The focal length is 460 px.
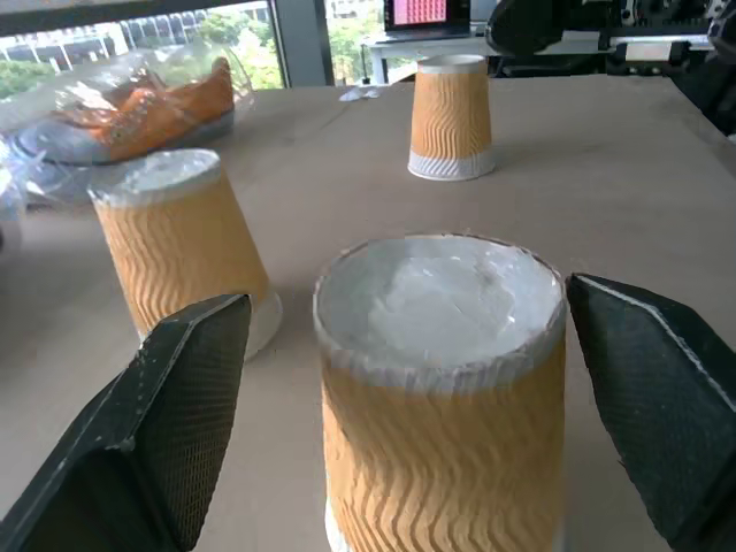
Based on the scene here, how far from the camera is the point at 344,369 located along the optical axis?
8.3cm

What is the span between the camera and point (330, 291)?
9.8 centimetres

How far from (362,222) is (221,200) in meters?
0.130

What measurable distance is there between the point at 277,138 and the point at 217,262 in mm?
341

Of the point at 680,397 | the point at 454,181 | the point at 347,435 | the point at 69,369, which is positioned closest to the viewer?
the point at 680,397

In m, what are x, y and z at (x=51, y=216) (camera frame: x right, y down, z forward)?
(-0.274, -0.051, 0.385)

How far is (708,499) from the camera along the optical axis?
6.0 cm

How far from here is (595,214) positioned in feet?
0.936

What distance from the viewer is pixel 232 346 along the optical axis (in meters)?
0.090

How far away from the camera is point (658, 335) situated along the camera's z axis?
0.070 metres

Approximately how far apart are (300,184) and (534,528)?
32.5 centimetres

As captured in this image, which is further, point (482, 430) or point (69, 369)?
point (69, 369)

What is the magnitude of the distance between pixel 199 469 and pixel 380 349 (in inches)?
1.43

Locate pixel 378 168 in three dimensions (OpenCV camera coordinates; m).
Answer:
(0.008, -0.093, 0.393)

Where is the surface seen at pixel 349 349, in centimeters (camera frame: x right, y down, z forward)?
(-0.4, 1.3, 8.3)

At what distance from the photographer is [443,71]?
32.2cm

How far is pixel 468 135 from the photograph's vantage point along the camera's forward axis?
0.346 metres

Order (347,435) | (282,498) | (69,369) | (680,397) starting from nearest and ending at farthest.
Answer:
(680,397) < (347,435) < (282,498) < (69,369)

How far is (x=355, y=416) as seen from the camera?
86mm

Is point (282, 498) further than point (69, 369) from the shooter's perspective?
No

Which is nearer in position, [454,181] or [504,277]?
[504,277]

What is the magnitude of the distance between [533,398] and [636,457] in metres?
0.019
